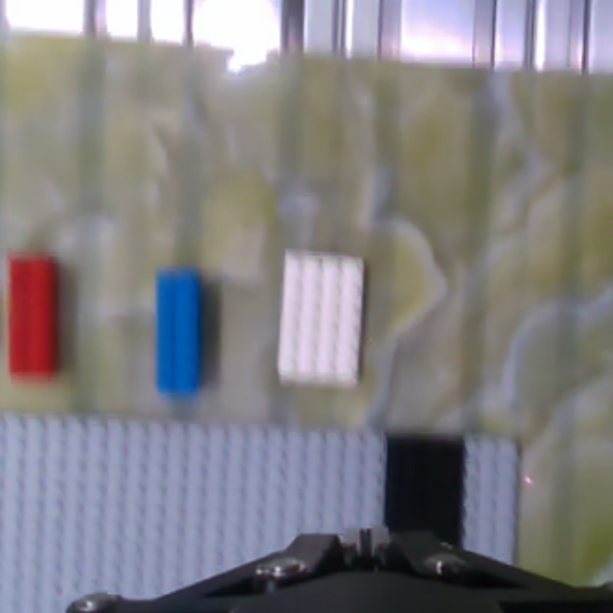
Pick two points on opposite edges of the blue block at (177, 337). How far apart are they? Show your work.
Physical size ≈ 5.0 cm
Edges: (177, 269), (177, 395)
Apparent size = 395 − 269 = 126 px
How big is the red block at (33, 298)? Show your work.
Physical size ≈ 4.9 cm
Edges: (33, 254), (33, 378)
Apparent size = 378 − 254 = 124 px
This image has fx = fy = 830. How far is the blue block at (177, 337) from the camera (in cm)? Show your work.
Depth = focal length × physical size ÷ apparent size = 830 × 5.0 ÷ 126 = 32.9 cm
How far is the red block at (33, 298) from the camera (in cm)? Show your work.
Depth = focal length × physical size ÷ apparent size = 830 × 4.9 ÷ 124 = 32.8 cm
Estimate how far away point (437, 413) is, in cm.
34.9
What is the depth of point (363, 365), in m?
0.347
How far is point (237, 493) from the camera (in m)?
0.341
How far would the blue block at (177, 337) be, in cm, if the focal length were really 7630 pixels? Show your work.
Depth = focal length × physical size ÷ apparent size = 7630 × 5.0 ÷ 126 = 302.8 cm
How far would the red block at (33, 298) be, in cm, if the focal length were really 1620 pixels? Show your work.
Depth = focal length × physical size ÷ apparent size = 1620 × 4.9 ÷ 124 = 64.0 cm
